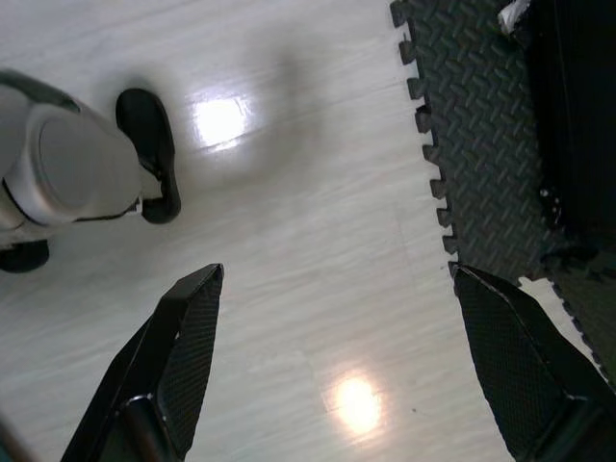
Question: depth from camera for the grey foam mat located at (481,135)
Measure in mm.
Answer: 620

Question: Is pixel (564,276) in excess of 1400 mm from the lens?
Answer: no

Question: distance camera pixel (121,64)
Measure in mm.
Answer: 535

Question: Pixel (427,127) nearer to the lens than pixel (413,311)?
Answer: yes

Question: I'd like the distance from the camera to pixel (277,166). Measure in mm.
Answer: 610

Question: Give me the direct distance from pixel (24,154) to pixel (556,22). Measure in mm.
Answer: 646

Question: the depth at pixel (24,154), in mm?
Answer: 206

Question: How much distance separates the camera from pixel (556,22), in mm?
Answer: 538

